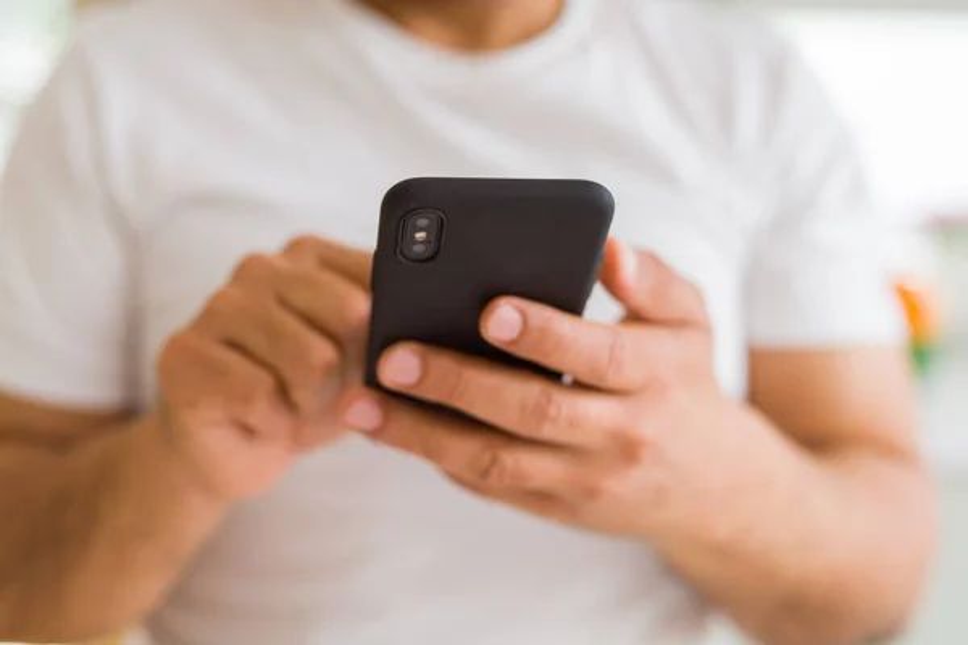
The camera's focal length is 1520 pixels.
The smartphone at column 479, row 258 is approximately 80 millimeters in width.
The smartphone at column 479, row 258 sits 479 millimeters from the camera.
